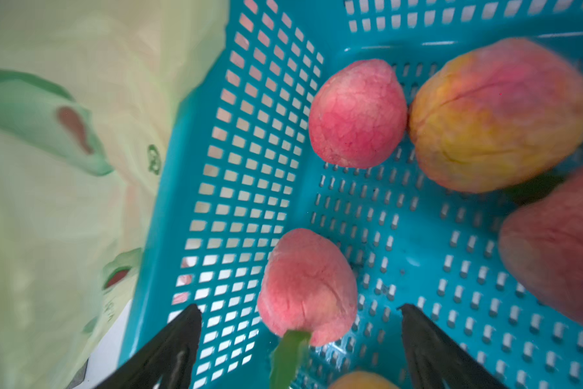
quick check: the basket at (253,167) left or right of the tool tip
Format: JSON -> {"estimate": "left"}
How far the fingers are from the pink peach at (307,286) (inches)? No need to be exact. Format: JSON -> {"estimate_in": 1}
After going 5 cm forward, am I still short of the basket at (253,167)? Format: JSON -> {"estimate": true}
